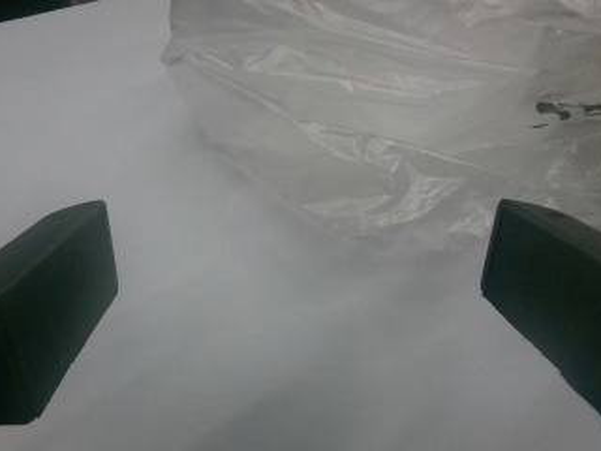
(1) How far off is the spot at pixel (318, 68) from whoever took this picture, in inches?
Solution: Approximately 6.3 inches
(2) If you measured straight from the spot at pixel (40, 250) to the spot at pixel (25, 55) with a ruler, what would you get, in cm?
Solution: Approximately 31.8 centimetres
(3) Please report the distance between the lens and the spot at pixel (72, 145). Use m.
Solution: Approximately 0.217 metres
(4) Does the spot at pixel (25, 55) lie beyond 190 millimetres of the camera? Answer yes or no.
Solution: Yes
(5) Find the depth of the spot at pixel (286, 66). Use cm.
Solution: Approximately 16.4 centimetres
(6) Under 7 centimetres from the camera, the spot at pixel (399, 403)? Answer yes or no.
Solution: No
